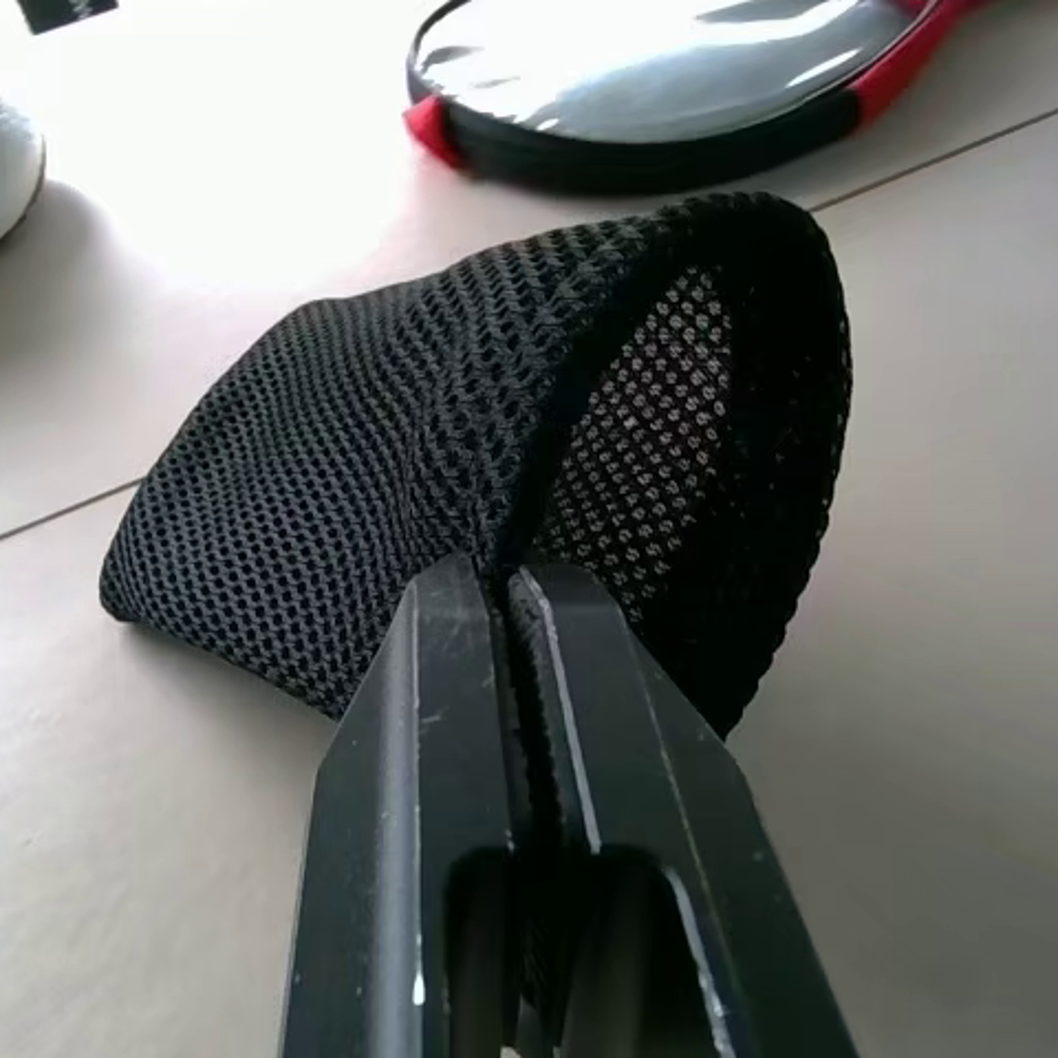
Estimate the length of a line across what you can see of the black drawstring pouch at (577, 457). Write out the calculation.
Real span ~ 12.6 cm
Edges: (174, 439), (837, 469)
Apparent span = sqrt((837 - 174)**2 + (469 - 439)**2) = 664 px
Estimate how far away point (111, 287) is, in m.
0.304
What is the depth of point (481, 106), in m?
0.302
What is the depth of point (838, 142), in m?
0.279
